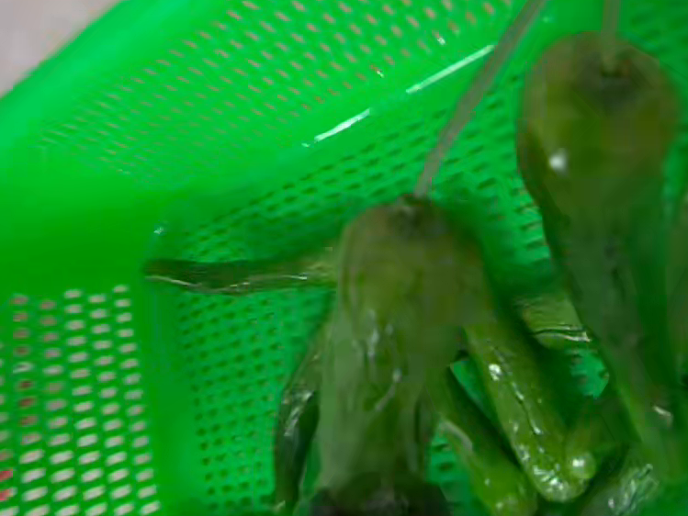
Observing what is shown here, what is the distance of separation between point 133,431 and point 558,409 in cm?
21.3

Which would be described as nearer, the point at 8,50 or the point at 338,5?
the point at 338,5

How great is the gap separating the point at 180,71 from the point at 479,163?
0.407ft

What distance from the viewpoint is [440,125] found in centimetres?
25.5

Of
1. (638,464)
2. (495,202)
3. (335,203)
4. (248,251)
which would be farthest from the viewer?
(248,251)

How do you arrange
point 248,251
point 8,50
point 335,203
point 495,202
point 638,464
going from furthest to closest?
point 8,50, point 248,251, point 335,203, point 495,202, point 638,464

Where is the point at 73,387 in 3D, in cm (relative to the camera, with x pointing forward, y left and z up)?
(30.8, 12.8, -5.5)

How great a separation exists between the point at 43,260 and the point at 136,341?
2.38 inches

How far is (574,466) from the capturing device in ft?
0.660

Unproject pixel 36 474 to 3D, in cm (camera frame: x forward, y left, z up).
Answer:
(29.0, 13.5, -8.7)

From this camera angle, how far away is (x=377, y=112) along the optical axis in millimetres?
272

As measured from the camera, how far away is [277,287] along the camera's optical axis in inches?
10.81

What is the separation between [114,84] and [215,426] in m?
0.163

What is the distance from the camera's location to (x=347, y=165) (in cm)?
28.1

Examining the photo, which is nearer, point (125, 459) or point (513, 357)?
point (513, 357)

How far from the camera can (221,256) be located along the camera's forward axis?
0.321 meters

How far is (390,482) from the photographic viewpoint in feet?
0.308

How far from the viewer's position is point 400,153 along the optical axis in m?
0.266

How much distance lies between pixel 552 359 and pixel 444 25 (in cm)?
12.3

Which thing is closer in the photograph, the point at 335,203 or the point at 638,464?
the point at 638,464

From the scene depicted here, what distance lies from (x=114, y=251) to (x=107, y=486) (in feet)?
0.353

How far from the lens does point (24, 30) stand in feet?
1.453

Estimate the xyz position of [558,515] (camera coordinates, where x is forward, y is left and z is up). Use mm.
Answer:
(221, -75, -82)
